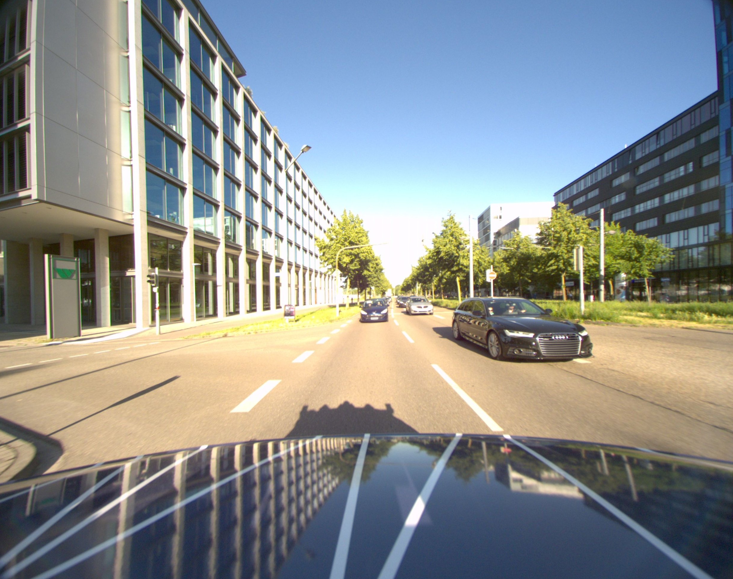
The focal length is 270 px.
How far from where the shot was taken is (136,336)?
14.4 metres

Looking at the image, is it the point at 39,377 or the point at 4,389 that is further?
the point at 39,377

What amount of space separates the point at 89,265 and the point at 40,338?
10.6 metres

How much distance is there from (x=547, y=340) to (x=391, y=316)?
1552cm

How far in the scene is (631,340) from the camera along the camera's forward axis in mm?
8932

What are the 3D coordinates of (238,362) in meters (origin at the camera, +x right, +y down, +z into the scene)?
(-3.51, 2.00, 7.41)

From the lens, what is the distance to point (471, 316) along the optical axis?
7839mm

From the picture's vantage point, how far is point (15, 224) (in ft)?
57.2

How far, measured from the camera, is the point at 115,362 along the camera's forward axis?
26.2ft

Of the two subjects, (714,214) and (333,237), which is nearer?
(333,237)

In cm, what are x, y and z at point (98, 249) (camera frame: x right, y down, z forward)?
(-1819, -272, 1865)

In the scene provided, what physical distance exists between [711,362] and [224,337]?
16349 mm

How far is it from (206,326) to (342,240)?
1490 centimetres

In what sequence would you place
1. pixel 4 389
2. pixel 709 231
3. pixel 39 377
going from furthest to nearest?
1. pixel 709 231
2. pixel 39 377
3. pixel 4 389

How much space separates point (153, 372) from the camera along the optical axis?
6575 millimetres

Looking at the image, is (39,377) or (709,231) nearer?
(39,377)

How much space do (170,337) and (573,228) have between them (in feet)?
116

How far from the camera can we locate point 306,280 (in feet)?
183

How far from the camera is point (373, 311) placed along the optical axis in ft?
56.6

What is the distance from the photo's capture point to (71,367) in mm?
7381

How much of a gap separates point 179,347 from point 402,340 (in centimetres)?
867

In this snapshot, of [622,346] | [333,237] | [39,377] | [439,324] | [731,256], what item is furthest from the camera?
[731,256]

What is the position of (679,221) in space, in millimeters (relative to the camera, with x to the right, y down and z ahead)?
(47683, -10357, 41433)
